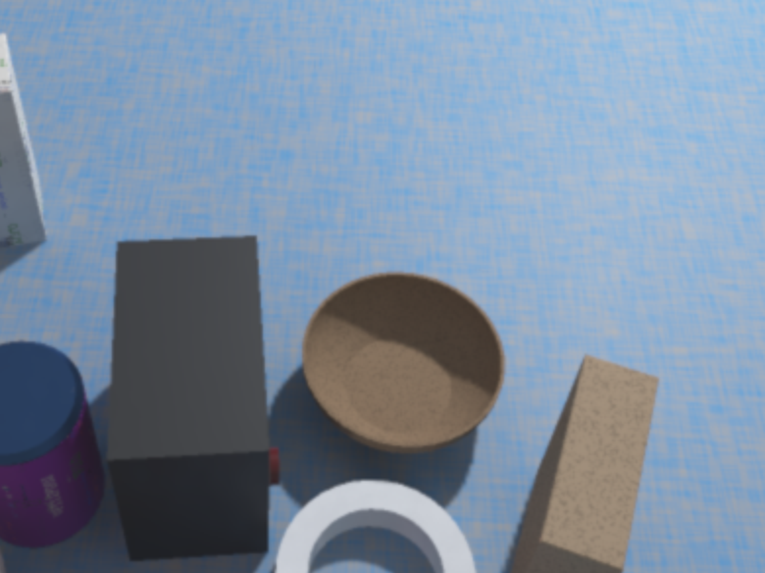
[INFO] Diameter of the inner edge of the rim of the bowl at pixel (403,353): 12.1 cm
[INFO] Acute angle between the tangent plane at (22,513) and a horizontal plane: 90°
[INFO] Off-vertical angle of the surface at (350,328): 49°
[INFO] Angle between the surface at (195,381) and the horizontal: 0°
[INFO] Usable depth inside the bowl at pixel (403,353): 3.6 cm
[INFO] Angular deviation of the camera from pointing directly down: 36°
